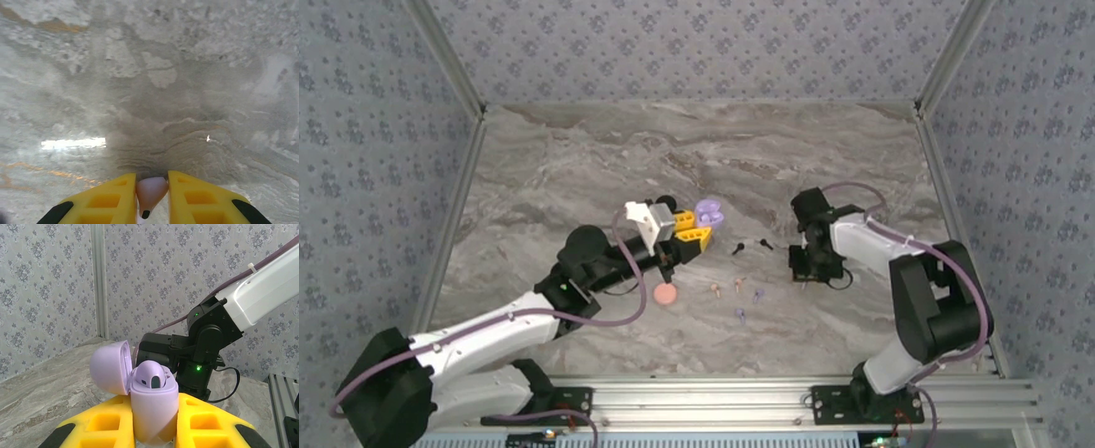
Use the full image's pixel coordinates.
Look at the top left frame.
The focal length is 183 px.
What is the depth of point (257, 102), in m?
0.079
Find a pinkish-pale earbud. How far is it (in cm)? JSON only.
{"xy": [150, 191], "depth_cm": 8.5}
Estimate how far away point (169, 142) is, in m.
0.088
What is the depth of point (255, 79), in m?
0.076
